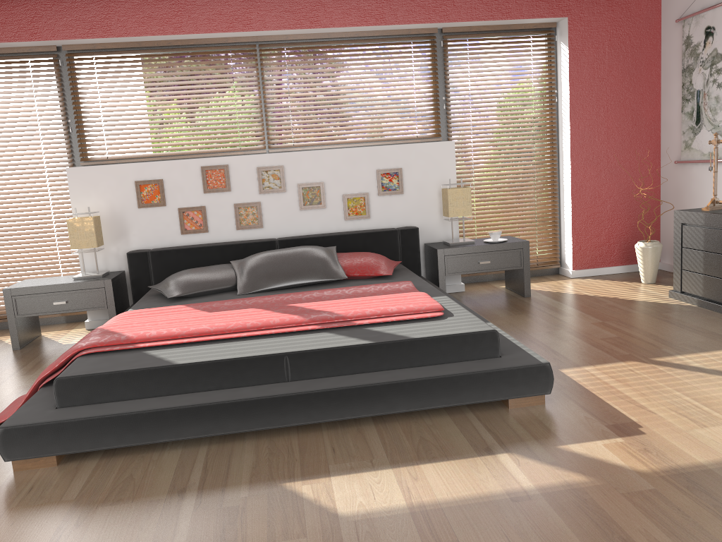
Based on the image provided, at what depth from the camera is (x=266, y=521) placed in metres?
1.91

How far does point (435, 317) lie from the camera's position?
9.87 feet

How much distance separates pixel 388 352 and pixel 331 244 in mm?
2125

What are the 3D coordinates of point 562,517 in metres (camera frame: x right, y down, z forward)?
(0.58, 0.72, 1.82)

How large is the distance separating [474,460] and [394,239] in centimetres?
270

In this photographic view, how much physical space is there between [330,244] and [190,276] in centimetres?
111

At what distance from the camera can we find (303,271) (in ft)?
13.3

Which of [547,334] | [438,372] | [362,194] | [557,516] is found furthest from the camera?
[362,194]

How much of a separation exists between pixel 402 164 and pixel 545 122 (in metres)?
1.36

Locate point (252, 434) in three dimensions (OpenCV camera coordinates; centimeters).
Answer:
(-45, 67, 256)

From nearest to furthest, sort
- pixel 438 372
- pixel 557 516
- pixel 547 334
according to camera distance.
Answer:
pixel 557 516 → pixel 438 372 → pixel 547 334

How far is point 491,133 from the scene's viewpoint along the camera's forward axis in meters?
5.26

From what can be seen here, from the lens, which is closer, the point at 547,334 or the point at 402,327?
the point at 402,327

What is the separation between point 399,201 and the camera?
489 cm

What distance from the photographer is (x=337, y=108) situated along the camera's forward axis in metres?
5.05

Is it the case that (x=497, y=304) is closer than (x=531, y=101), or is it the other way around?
(x=497, y=304)

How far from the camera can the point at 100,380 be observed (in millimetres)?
2504

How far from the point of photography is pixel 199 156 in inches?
192

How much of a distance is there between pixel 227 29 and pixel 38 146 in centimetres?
171

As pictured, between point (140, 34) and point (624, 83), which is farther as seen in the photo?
point (624, 83)

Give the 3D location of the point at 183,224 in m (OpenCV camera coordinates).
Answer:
(-1.33, -0.35, 4.68)

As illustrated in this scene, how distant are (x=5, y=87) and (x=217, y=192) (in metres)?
1.74

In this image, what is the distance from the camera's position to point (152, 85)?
4.76 metres
